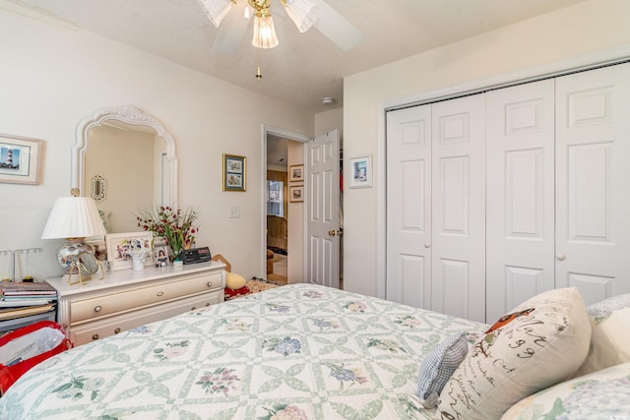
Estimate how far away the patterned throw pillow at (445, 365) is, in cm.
81.1
